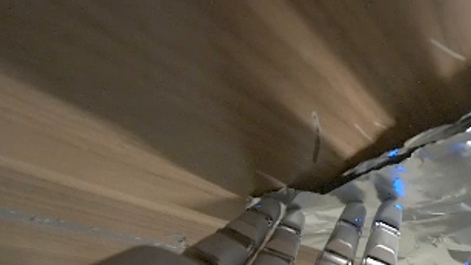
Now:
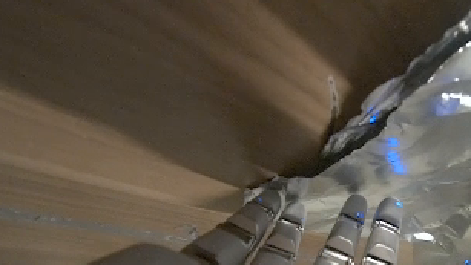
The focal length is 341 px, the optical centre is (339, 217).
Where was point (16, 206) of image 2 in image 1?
[11, 206]
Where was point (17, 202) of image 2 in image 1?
[13, 203]
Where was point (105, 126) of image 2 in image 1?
[105, 140]
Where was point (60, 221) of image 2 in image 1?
[53, 222]
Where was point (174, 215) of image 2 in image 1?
[164, 223]
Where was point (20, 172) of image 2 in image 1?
[20, 175]
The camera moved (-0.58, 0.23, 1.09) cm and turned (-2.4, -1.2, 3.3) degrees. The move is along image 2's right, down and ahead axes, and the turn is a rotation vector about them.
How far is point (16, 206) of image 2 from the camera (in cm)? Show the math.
Same point in image 1: (11, 206)
Lens distortion: small
Corrected for the turn = (11, 206) rotated by (2.4, 1.2, -3.3) degrees = (24, 210)
Parallax in x = 24 − 16 = 8 px, too small to triangulate
Estimated depth ≈ 18.8 cm
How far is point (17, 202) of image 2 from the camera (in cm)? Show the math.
Same point in image 1: (13, 203)
Lens distortion: small
Corrected for the turn = (13, 203) rotated by (2.4, 1.2, -3.3) degrees = (25, 207)
Parallax in x = 25 − 17 = 8 px, too small to triangulate
Estimated depth ≈ 18.4 cm
